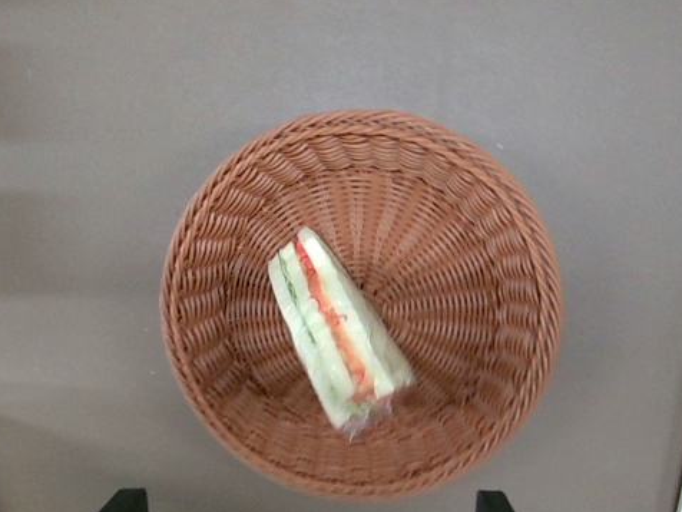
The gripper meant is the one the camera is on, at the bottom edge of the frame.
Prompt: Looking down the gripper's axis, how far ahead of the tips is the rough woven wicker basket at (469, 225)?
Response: 28.3 cm

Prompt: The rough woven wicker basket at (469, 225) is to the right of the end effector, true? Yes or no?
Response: Yes

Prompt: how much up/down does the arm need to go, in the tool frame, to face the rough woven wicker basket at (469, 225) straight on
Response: 7.9 cm up

